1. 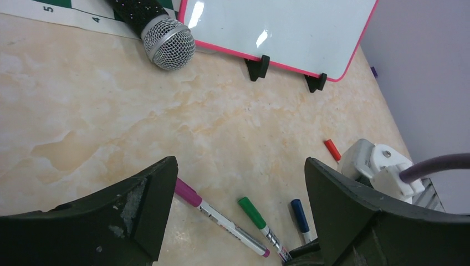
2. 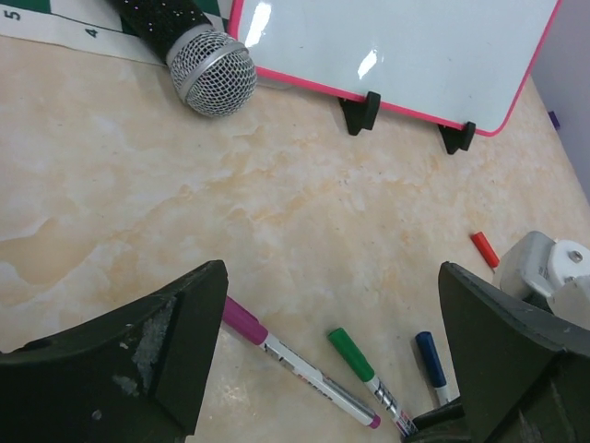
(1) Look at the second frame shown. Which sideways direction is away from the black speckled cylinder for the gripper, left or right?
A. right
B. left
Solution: A
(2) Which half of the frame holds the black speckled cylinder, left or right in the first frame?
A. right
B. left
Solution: B
